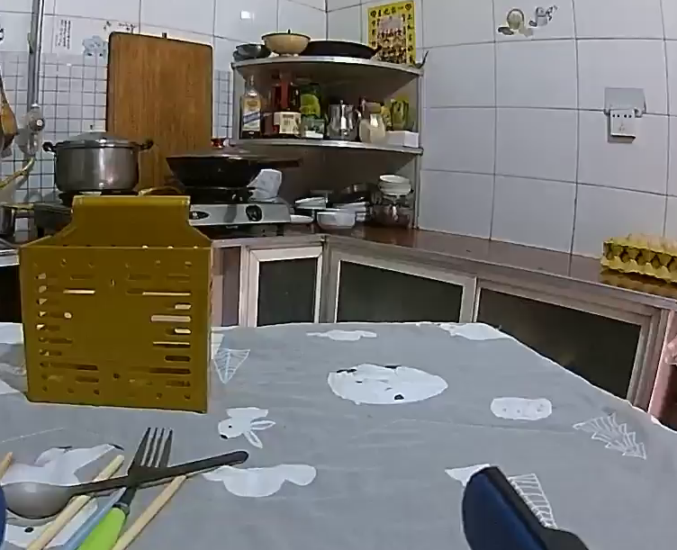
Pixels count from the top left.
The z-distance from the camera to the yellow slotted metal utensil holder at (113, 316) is 402 millimetres.
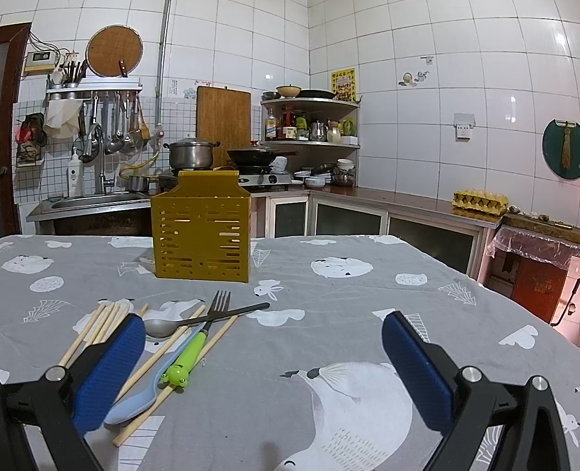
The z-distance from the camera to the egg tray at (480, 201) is 1258 millimetres.
